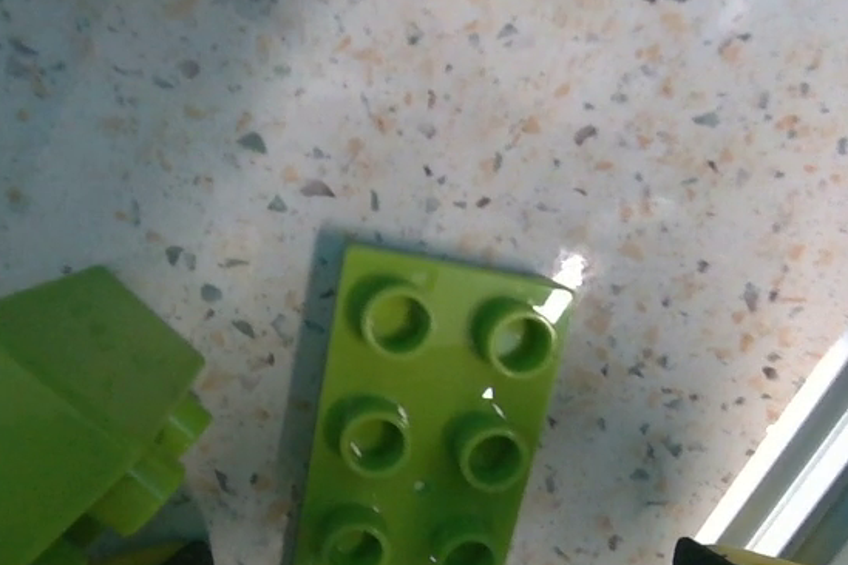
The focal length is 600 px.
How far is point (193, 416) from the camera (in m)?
0.08
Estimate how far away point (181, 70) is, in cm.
7.5
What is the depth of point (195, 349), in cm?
8.4
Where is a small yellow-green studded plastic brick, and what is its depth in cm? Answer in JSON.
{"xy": [445, 349], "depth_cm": 8.1}
